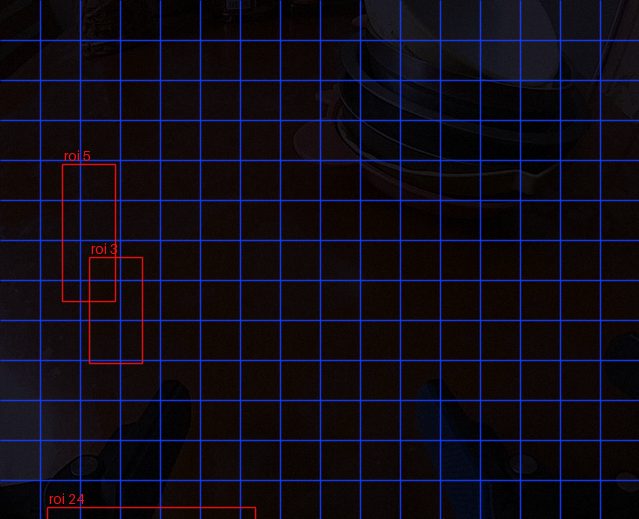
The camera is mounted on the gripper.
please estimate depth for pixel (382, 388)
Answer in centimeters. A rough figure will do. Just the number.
14
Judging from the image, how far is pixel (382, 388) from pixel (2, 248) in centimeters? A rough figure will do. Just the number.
22
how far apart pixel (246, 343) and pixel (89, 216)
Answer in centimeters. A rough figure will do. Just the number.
12
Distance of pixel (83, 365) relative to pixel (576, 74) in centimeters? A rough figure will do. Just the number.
27
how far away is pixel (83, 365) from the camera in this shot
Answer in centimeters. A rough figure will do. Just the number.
14
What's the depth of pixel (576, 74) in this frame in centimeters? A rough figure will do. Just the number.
15
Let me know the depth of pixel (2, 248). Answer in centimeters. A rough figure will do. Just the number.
17
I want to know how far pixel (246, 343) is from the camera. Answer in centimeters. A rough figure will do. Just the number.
15
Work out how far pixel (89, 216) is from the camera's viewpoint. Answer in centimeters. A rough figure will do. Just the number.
19
